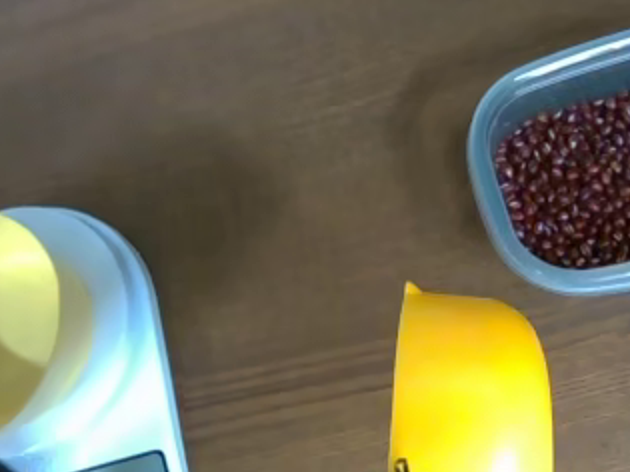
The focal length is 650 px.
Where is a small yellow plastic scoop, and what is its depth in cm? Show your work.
Pixel: (473, 441)
Opposite edges: (390, 434), (550, 444)
Size in the image = √((550 - 390)² + (444 - 434)²) = 160 px
Physical size ≈ 2.7 cm
Distance = focal length · physical size / size in the image = 650 · 2.7 / 160 = 11.0 cm
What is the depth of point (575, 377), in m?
0.352
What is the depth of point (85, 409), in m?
0.350
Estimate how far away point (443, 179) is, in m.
0.389
